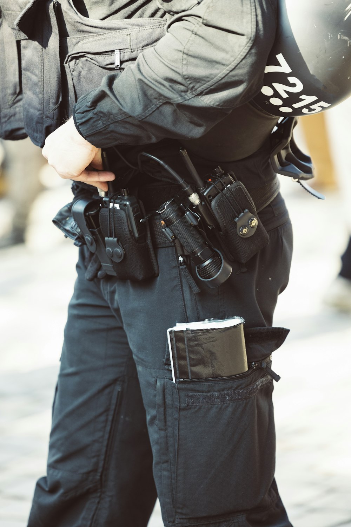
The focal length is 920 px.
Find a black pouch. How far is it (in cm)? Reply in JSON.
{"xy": [238, 223], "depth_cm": 136.8}
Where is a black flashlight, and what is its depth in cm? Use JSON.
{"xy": [194, 243], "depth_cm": 136.8}
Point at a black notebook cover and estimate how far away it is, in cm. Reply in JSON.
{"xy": [207, 349], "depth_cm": 135.6}
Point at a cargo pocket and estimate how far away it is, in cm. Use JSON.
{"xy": [216, 445], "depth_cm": 136.4}
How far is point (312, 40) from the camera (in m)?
1.270
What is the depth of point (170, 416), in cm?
138.1
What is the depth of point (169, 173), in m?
1.390
